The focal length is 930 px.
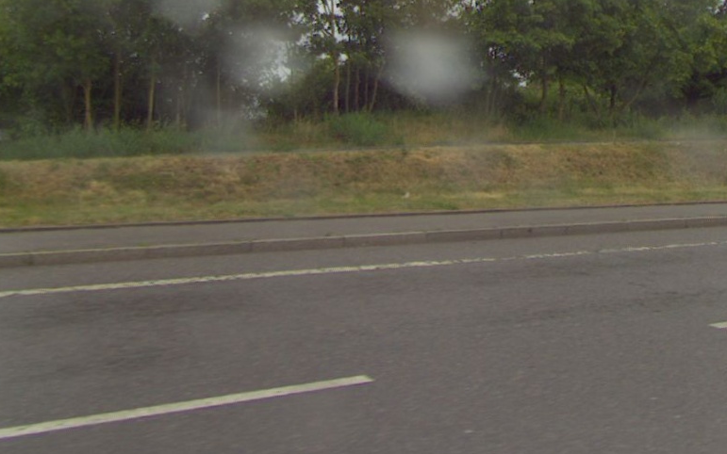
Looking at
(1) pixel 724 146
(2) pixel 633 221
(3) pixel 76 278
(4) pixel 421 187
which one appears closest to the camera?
(3) pixel 76 278

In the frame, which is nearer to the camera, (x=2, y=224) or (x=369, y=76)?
(x=2, y=224)

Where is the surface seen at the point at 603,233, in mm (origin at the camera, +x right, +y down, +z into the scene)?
(2887, 62, 11170)

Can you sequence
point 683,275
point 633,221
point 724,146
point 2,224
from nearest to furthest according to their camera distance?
1. point 683,275
2. point 2,224
3. point 633,221
4. point 724,146

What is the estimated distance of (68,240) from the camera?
9.10 m

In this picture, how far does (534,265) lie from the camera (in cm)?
879

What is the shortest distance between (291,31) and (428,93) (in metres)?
8.05

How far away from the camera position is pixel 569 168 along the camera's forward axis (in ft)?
53.0

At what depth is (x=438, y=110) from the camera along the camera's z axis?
80.7 ft

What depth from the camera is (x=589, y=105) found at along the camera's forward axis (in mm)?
28470

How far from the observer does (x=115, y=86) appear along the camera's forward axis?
21.7 meters

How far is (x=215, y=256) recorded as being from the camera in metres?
9.09

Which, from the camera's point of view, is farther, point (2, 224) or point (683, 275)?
point (2, 224)

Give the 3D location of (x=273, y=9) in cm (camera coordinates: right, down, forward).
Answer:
(-205, -474, 2077)

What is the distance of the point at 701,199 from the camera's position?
14.6 m

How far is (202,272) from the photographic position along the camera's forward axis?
8.19 metres

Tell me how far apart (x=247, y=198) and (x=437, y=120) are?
489 inches

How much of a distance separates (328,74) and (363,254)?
16.8 m

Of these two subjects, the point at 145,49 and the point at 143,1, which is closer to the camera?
the point at 145,49

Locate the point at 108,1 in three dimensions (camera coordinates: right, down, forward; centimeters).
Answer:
(-579, -493, 2083)

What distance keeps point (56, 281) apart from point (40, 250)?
141cm

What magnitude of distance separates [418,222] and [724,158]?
33.1ft

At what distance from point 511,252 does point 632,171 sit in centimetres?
816
